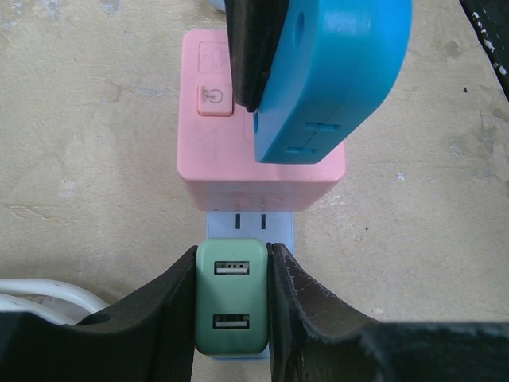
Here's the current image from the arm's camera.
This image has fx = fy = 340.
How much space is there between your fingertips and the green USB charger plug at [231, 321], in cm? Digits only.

3.7

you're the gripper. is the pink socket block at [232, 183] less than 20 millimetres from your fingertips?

no

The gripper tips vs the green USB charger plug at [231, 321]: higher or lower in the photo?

higher

